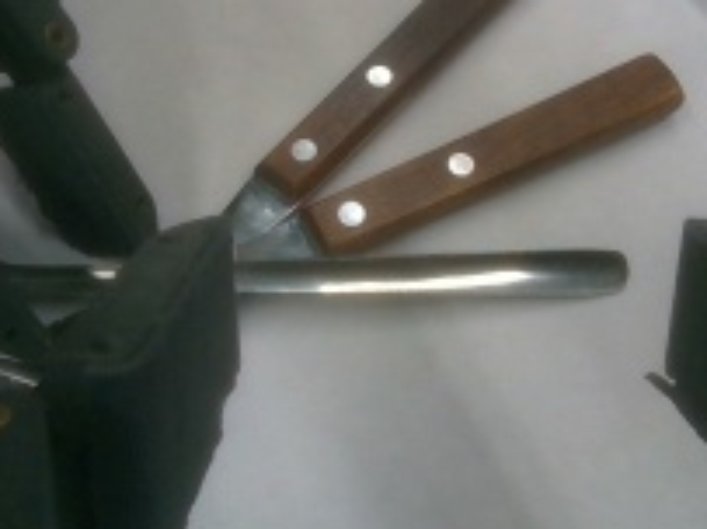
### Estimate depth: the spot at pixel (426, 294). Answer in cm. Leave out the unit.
16.5

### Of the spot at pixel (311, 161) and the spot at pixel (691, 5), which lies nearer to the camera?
spot at pixel (311, 161)

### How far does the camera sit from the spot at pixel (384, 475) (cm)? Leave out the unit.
15.5

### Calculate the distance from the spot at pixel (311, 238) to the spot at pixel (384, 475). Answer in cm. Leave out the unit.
5.1

